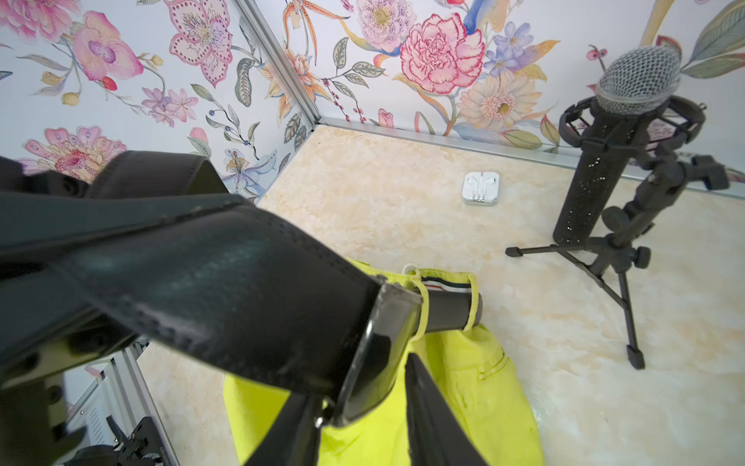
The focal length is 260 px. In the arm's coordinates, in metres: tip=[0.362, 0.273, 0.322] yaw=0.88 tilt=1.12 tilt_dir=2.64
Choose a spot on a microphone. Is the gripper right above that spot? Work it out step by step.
Microphone: at (637, 84)
Where the gripper would land: (453, 409)
Gap right in the picture ~ 0.206 m
Gap up in the picture ~ 0.197 m
Picture right, in the arm's axes = (cos(yaw), sin(yaw)) = (cos(0.88), sin(0.88)) = (0.637, 0.771)
Picture up, in the arm's axes = (-sin(yaw), cos(yaw)) = (-0.771, 0.637)
Move = gap right * picture right + gap up * picture up = 0.206 * (0.637, 0.771) + 0.197 * (-0.771, 0.637) = (-0.021, 0.284) m
New position = tip + move = (0.362, 0.273) + (-0.021, 0.284) = (0.341, 0.557) m
Length of the move = sqrt((-0.021)**2 + 0.284**2) = 0.285 m
Lined up (within 0.02 m)? 0.285 >= 0.02, so no
